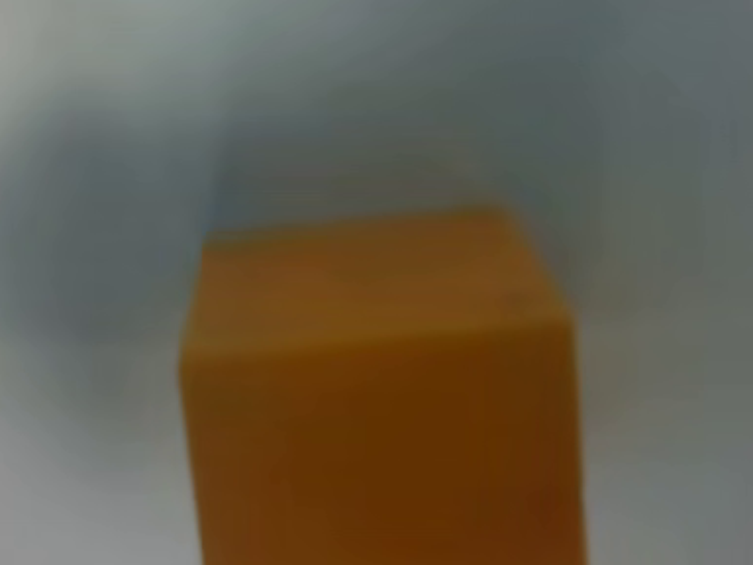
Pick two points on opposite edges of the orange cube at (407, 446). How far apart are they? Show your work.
Real size ≈ 3.9 cm
Edges: (191, 459), (578, 437)
Size in pixels = √((578 - 191)² + (459 - 437)²) = 388 px
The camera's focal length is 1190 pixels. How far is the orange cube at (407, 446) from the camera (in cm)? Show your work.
Distance from the camera = focal length · real size / size in pixels = 1190 · 3.9 / 388 = 12.0 cm
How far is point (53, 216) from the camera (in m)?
0.16
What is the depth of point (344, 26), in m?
0.15
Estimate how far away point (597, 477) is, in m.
0.17
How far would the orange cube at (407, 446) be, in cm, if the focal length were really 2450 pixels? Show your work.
Distance from the camera = focal length · real size / size in pixels = 2450 · 3.9 / 388 = 24.6 cm
